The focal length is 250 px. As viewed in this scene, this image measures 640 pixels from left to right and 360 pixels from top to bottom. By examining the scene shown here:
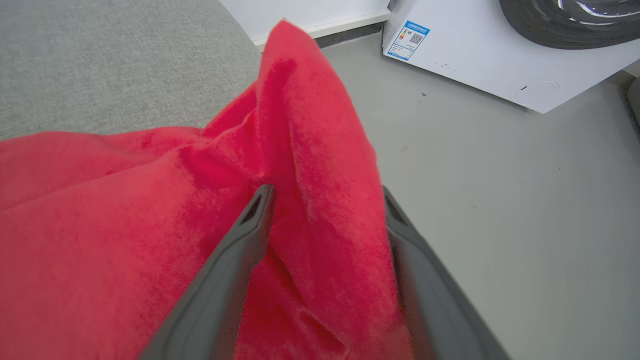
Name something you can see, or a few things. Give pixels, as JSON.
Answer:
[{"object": "grey floor", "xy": [499, 200]}, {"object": "red cloth", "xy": [99, 240]}]

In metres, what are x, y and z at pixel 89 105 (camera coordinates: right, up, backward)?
(-0.140, 0.044, -0.144)

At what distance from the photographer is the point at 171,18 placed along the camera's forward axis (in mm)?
206

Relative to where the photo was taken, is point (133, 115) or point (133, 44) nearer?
point (133, 115)

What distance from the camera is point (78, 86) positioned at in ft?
0.483

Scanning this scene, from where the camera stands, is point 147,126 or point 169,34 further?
point 169,34

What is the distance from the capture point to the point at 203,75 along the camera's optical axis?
0.185 meters

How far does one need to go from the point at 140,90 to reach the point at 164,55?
0.039 meters

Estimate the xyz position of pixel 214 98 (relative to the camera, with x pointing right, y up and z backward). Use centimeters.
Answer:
(-7.6, 5.7, -17.8)

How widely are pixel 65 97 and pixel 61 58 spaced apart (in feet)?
0.116

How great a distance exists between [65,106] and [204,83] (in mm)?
83

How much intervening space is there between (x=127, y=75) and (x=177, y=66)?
1.32 inches

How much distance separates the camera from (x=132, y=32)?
0.182 meters

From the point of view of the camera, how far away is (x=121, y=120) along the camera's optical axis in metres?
0.147

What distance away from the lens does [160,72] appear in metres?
0.172

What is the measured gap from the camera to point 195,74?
7.19 inches

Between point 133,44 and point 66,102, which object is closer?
point 66,102

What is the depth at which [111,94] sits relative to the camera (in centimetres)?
15.2
